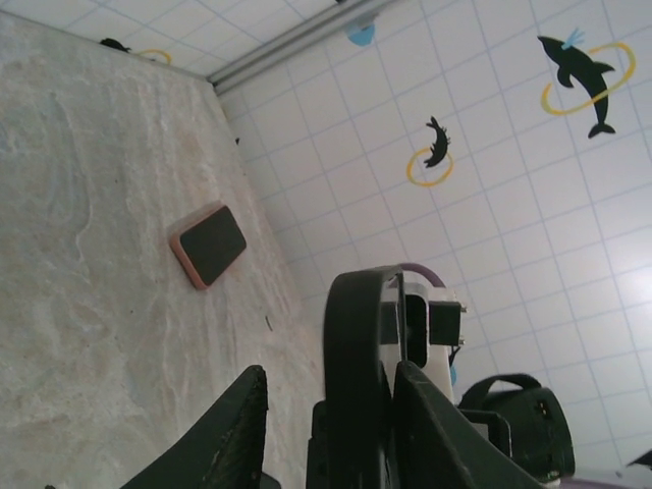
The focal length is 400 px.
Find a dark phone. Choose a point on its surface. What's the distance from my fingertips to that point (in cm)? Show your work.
Where the fingertips would meet: pixel (330, 383), depth ≈ 9.6 cm
Dark phone: pixel (209, 245), depth ≈ 50.5 cm
Forward = object depth - fingertip depth = 50.5 - 9.6 = 40.9 cm
Right of the fingertips ≈ -14.7 cm
Down from the fingertips ≈ -3.5 cm
Straight-line distance = √(forward² + right² + down²) = √(40.9² + (-14.7)² + (-3.5)²) = 43.6 cm
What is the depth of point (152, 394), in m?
0.364
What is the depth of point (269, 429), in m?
0.511
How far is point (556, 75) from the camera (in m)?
0.625
